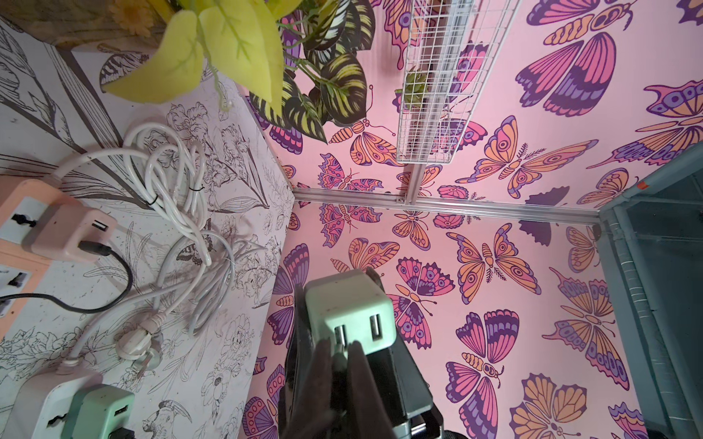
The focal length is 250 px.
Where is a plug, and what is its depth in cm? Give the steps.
Position in the image: (350, 307)
Edge pixels: (309, 321), (392, 306)
Apparent size = sqrt((392 - 309)^2 + (321 - 306)^2) = 84 px
Actual size: about 4.2 cm
Depth = focal length * actual size / apparent size = 250 * 4.2 / 84 = 12.5 cm
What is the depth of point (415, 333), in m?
0.69
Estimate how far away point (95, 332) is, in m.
0.28
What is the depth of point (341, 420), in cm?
6.1
